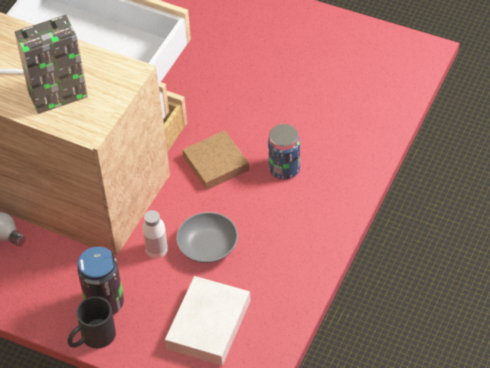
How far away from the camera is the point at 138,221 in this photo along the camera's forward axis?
3084 mm

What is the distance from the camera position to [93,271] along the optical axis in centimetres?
284.6

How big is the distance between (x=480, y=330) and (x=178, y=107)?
972 millimetres

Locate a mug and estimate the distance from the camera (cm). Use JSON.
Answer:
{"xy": [94, 323], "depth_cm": 293.6}

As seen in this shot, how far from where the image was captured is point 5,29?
117.12 inches

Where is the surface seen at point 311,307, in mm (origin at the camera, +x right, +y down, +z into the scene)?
(129, 239, 2944)

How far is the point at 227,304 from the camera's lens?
114.74 inches

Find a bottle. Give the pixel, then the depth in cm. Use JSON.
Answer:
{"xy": [155, 234], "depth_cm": 296.9}

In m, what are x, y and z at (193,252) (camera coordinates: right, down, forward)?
(-0.103, 0.137, 3.029)

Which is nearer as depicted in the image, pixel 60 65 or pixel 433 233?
pixel 60 65

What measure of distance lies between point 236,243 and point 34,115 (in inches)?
18.92

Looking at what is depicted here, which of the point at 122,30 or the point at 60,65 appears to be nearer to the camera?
the point at 60,65

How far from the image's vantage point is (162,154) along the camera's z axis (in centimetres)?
308.4

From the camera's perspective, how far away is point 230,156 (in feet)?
10.335

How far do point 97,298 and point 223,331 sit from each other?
0.247 metres

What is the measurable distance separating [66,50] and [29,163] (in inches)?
11.26

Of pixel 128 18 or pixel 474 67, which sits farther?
pixel 474 67

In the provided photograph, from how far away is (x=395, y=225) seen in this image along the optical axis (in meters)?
3.809

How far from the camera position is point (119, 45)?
10.096 feet
